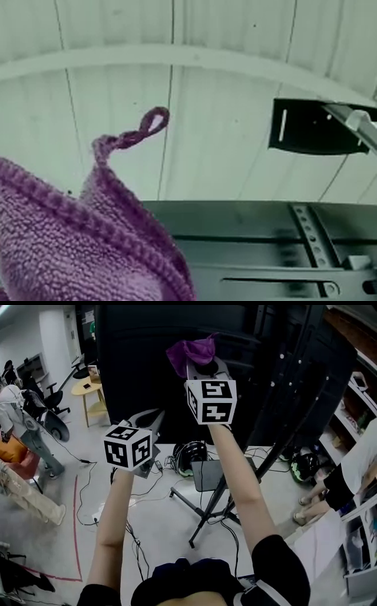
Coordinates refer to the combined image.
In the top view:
<question>Which is farther from the spot the photo was taken from, the cloth @ 81,278 or pixel 130,104?
a: the cloth @ 81,278 b: pixel 130,104</question>
<answer>b</answer>
<question>Along the viewing direction, how far away is pixel 254,162?
a: 1.04 metres b: 1.77 metres c: 0.61 metres</question>
<answer>b</answer>
<question>How far from the camera would you say pixel 247,241 is?
a: 0.46 metres b: 0.15 metres c: 0.81 metres d: 0.27 metres</question>
<answer>d</answer>
<question>How far is pixel 47,144 from me, looking through this camera?
a: 0.69 metres b: 1.04 metres c: 2.37 metres d: 1.57 metres</question>
<answer>d</answer>
<question>For pixel 202,160 and pixel 159,261, how much farther from the camera is the first?
a: 4.25 metres b: 2.67 metres c: 1.68 metres</question>
<answer>c</answer>
<question>From this vantage point, how far off is pixel 79,77?
a: 1.37 metres b: 0.33 metres c: 2.77 metres d: 0.67 metres</question>
<answer>a</answer>
